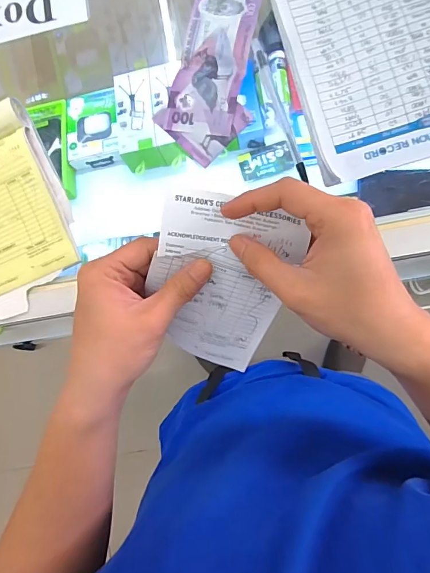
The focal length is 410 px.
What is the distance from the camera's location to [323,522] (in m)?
0.241

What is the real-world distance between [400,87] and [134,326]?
30.9 centimetres

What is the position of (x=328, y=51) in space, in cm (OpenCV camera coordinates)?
(10.4, -21.6, 36.9)

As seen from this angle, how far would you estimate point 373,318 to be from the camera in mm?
245

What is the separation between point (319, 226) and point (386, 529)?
17.3 centimetres

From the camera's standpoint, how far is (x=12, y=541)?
0.314 meters

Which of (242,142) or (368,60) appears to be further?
(242,142)

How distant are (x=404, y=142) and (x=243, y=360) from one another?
0.773 ft

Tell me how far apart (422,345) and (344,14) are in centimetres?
30.8

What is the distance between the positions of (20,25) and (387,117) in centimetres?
38.8

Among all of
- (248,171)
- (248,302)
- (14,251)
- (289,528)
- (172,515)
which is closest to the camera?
(289,528)

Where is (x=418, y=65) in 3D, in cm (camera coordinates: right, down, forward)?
(17.9, -19.5, 35.6)

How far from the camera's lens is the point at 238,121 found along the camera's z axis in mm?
373

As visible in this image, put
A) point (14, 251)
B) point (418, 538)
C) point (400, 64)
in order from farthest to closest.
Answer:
1. point (14, 251)
2. point (400, 64)
3. point (418, 538)

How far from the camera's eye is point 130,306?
27.5cm

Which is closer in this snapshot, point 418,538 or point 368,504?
point 418,538

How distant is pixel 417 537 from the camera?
0.218m

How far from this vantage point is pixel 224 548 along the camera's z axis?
0.762 feet

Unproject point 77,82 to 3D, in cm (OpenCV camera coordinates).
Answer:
(-24.1, -35.8, 69.6)

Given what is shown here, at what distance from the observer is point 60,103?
2.317ft

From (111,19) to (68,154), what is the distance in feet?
0.773

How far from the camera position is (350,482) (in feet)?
0.916
